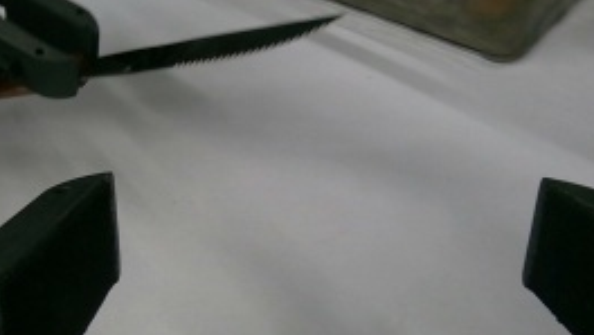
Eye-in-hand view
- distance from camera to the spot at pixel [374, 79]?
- roughly 22.0 centimeters
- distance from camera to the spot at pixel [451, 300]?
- roughly 15.3 centimeters
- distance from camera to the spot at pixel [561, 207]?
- roughly 8.8 centimeters
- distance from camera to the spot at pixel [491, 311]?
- roughly 14.8 centimeters
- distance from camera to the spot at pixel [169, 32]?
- roughly 29.0 centimeters
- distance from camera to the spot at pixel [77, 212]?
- roughly 7.5 centimeters
